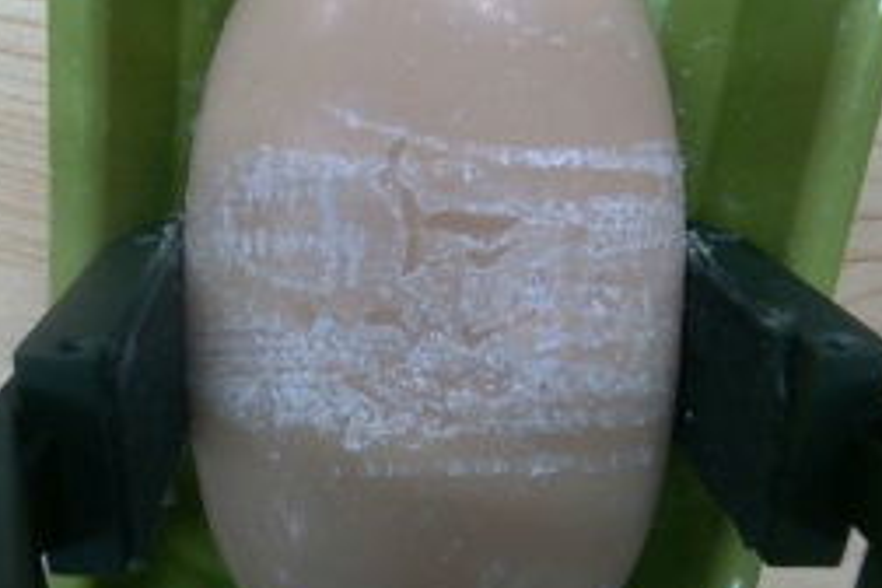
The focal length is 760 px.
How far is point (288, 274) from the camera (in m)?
0.073
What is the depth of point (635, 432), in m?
0.078
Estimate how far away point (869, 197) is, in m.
0.123
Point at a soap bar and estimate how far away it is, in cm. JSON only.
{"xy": [435, 176], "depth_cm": 7.0}
